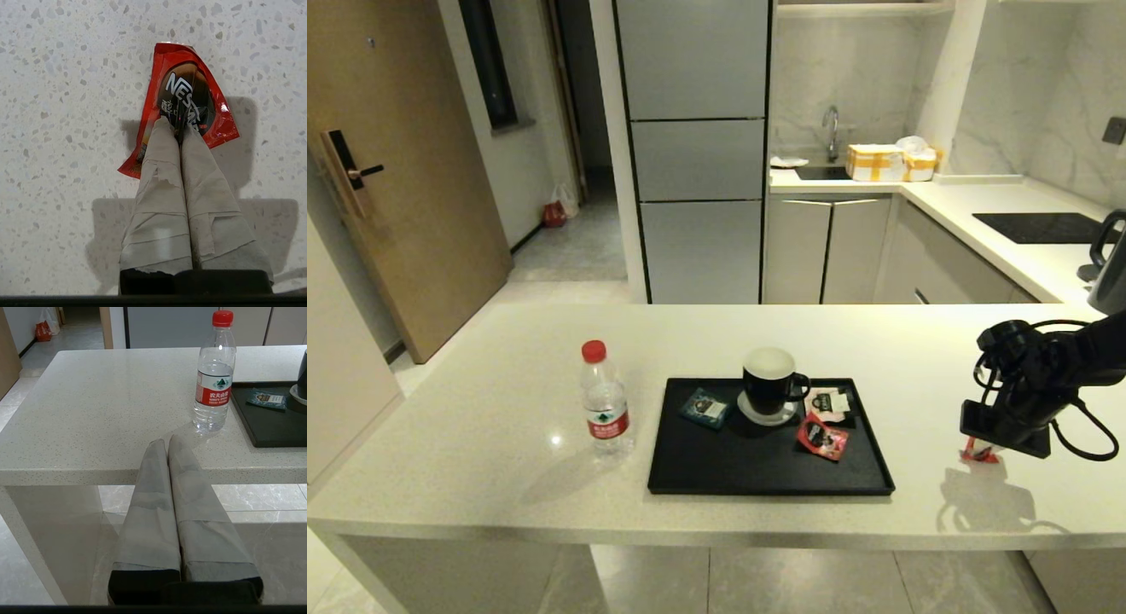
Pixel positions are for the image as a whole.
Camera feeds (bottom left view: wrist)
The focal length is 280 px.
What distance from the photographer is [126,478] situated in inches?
18.96

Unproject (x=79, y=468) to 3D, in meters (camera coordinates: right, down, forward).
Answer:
(-0.125, 0.014, 0.468)

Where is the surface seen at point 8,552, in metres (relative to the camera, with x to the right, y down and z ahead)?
(-0.702, 0.445, 1.308)

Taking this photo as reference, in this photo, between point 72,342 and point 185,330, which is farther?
point 72,342

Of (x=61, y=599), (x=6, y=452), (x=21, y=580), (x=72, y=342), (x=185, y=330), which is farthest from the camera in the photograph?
(x=72, y=342)

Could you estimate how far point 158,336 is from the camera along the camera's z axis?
2.025m

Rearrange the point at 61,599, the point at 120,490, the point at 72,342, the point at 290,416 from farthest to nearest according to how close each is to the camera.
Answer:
the point at 72,342
the point at 120,490
the point at 61,599
the point at 290,416

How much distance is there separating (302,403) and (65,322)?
5.109 m

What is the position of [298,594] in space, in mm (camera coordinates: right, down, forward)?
(604, 560, 1172)

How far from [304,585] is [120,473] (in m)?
1.128

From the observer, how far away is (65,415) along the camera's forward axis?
60.5 cm

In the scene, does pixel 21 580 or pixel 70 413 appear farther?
pixel 21 580

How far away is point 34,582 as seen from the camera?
47.42 inches

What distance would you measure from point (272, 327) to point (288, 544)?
1.553 m

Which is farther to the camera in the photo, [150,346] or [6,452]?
[150,346]

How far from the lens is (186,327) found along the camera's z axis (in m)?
2.000

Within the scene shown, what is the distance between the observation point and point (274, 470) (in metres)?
0.479

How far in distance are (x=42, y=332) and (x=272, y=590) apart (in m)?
4.182

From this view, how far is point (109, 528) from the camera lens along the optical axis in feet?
4.620

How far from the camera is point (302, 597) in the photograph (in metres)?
1.153

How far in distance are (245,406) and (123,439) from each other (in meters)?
0.289

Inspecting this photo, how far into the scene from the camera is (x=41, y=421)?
1.916 ft

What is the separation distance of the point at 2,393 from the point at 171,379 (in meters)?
2.388
